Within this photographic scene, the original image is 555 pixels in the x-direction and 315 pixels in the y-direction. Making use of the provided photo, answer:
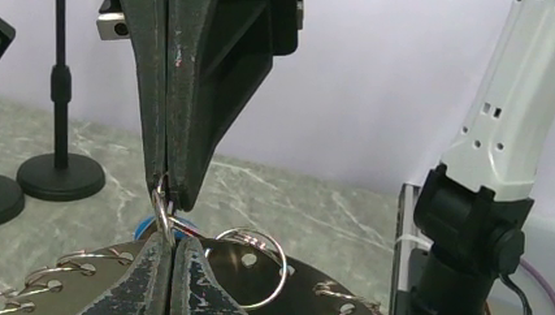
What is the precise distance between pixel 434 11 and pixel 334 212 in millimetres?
285

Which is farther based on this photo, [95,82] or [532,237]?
[95,82]

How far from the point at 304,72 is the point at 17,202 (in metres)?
0.426

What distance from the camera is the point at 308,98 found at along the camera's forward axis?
0.824 metres

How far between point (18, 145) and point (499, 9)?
2.157 ft

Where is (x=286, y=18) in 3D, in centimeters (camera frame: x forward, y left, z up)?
(20.5, -0.2, 4.9)

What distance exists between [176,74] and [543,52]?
0.375 m

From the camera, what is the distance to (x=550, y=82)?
46.0cm

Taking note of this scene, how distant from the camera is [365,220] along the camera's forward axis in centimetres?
73.4

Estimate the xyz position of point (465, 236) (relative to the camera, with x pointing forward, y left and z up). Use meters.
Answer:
(0.494, -0.156, -0.067)

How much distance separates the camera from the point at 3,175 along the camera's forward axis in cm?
64.7

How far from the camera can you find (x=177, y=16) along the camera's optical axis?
15.4cm

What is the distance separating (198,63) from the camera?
157mm

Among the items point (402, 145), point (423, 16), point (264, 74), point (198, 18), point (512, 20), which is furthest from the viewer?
point (402, 145)

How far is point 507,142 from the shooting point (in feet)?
1.548

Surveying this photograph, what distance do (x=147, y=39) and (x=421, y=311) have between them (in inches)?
18.61

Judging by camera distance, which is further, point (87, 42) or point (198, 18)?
point (87, 42)

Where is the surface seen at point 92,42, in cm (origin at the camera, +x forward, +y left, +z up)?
(86.8, 29.4, 18.3)

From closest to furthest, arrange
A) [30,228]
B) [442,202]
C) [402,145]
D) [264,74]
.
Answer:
[264,74] → [442,202] → [30,228] → [402,145]

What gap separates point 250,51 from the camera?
0.666 ft

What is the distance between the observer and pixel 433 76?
0.780 metres

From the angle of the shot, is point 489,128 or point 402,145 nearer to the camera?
point 489,128

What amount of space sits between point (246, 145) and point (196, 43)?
0.718m
